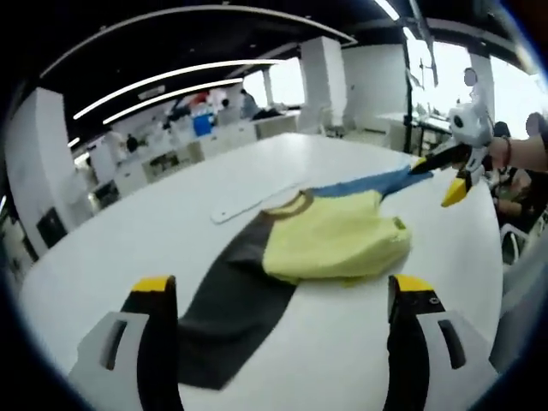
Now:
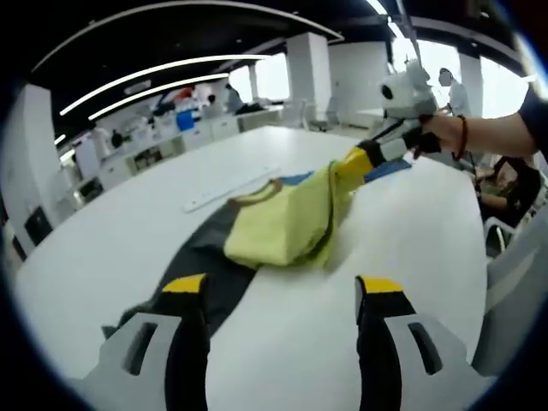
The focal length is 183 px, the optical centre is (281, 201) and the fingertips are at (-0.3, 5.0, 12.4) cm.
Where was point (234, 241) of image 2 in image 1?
[272, 256]
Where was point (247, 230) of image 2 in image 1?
[284, 245]
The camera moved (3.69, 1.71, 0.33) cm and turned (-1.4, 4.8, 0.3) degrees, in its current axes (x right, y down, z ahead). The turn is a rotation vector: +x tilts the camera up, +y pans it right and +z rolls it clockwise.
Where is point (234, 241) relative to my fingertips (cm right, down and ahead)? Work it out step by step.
Match in image 1: (272, 256)
Lens distortion: too large to triangulate
Depth: about 26.3 cm
Right of the camera: about -7.0 cm
Down from the camera: about 6.1 cm
Offset = (right, down, depth) - fingertips = (-7.0, 6.1, 26.3) - (-0.3, 5.0, 12.4) = (-6.7, 1.1, 13.9) cm
Would closing now pinch that exact spot? no
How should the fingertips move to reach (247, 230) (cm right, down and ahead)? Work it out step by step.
Match in image 1: (284, 245)
Lens distortion: small
Corrected for the turn = (284, 245) rotated by (1.4, -4.8, -0.3) degrees = (269, 240)
Parallax in x = 269 - 247 = 22 px
Pixels from centre = 269 - 281 = -12 px
Depth = (focal length * move right - pixels from centre * move ahead) / parallax = (183 * 3.69 - (-12) * 0.33) / 22 = (675.27 - (-3.96)) / 22 = 679.23 / 22 = 30.9 cm
Right of the camera: about -5.7 cm
Down from the camera: about 5.1 cm
Offset = (right, down, depth) - fingertips = (-5.7, 5.1, 30.9) - (-0.3, 5.0, 12.4) = (-5.4, 0.1, 18.5) cm
Would closing now pinch that exact spot? no
